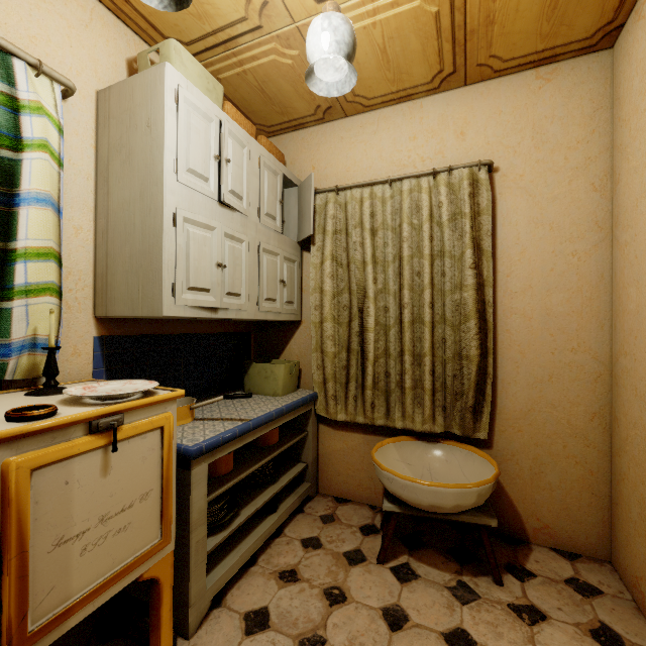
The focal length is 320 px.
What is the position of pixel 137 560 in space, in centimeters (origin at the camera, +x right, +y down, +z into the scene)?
(-64, 82, 111)

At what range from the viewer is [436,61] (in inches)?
76.9

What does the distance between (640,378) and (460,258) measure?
104 cm

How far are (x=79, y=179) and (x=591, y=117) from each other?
2.79m

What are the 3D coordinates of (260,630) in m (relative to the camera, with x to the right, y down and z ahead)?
(-0.27, 1.33, 1.40)

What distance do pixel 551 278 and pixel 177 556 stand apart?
2441 mm

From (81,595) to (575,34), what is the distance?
328 cm

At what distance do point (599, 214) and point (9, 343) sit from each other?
2.93 metres

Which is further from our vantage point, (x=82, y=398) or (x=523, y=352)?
(x=523, y=352)

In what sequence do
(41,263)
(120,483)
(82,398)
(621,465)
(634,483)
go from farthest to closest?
1. (621,465)
2. (634,483)
3. (41,263)
4. (82,398)
5. (120,483)

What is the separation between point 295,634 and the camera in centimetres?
138

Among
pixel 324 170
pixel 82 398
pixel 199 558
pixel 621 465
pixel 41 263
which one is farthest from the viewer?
pixel 324 170

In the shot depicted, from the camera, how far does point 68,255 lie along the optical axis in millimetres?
1490

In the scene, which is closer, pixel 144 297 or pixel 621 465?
pixel 144 297

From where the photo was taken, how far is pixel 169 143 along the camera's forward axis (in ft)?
4.68

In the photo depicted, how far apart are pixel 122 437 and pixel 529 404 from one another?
2.15 metres

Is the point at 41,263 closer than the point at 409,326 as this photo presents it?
Yes

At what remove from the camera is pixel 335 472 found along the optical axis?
250 centimetres

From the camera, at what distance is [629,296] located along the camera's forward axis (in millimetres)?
1642

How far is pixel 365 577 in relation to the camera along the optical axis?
169 cm

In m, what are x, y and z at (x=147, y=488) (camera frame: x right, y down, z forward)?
(-0.63, 0.59, 1.16)

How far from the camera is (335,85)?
52.2 inches

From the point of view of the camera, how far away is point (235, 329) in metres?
2.59
